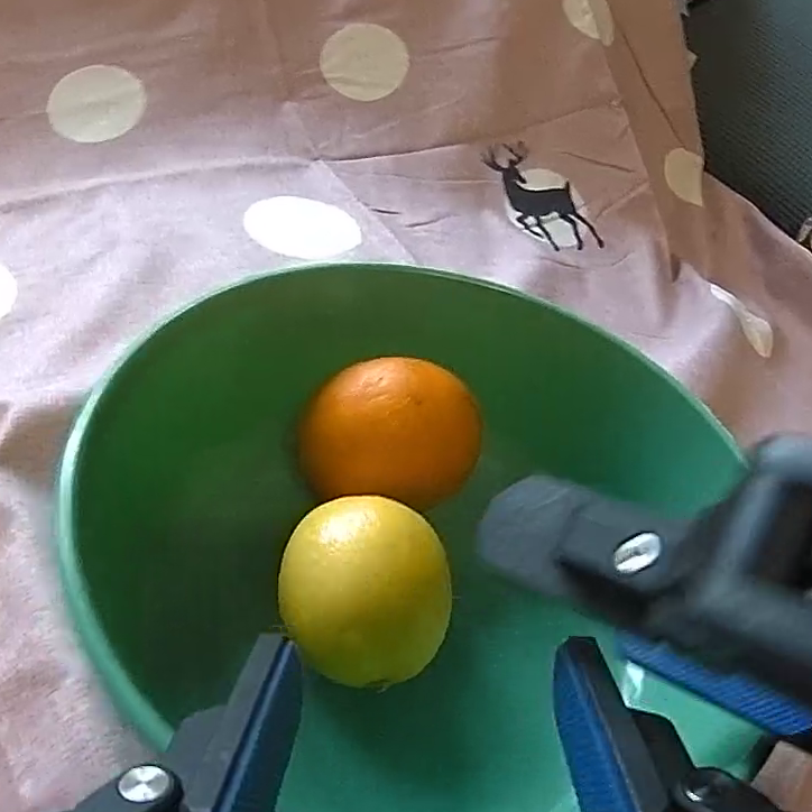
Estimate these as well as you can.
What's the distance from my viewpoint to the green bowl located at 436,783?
Approximately 19.1 centimeters
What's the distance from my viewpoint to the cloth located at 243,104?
Approximately 41.4 centimeters
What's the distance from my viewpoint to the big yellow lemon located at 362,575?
Approximately 17.2 centimeters
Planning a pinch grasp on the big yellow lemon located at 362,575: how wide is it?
Approximately 4.6 centimeters
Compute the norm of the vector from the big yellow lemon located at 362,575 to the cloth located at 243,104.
Approximately 39.1 centimeters
